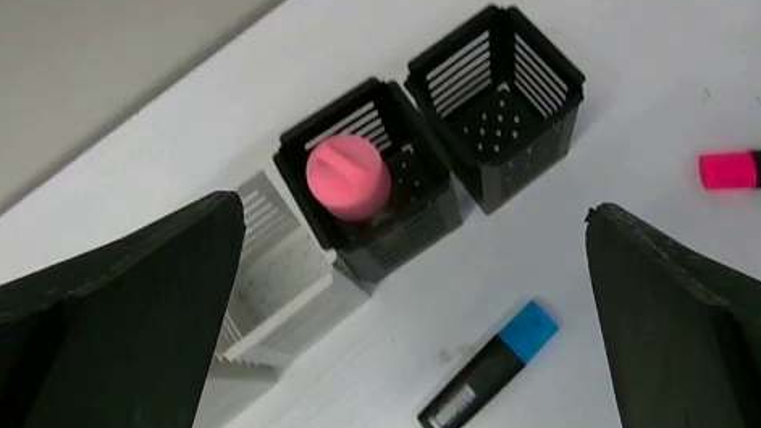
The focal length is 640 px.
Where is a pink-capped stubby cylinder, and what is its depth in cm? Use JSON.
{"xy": [349, 176], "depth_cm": 33.2}
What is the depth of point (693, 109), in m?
0.465
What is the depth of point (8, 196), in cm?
49.4
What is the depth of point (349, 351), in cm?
42.6
